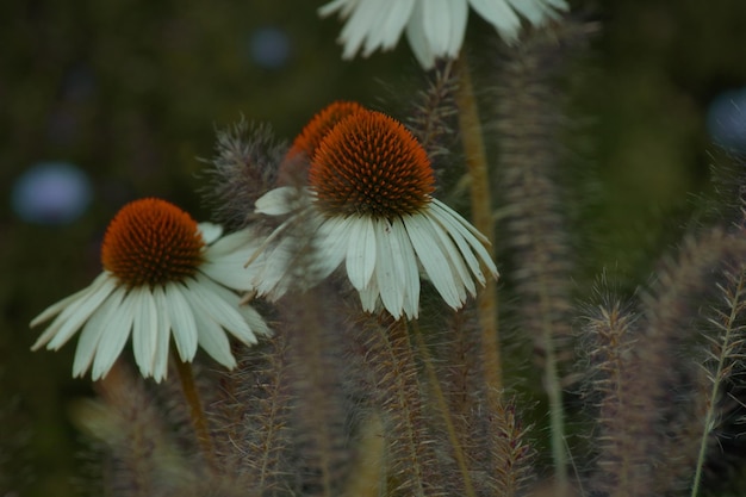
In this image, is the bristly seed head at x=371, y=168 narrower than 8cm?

yes

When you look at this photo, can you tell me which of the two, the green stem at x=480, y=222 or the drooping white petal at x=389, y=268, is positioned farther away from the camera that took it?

the green stem

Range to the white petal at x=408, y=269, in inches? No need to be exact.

approx. 20in

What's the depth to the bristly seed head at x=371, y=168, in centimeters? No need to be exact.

approx. 53cm

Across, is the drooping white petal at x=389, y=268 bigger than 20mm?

no

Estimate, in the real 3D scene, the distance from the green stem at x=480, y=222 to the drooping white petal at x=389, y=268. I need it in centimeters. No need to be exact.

approx. 10cm

